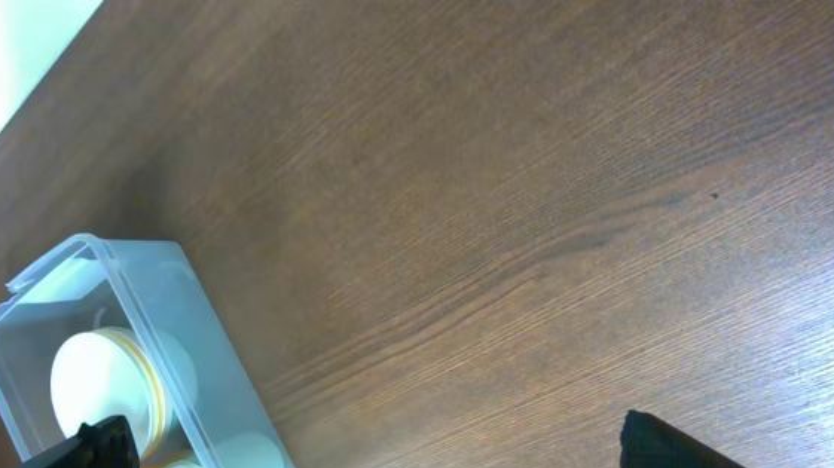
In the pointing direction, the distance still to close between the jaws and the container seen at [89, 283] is thirteen inches.
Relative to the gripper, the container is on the left.
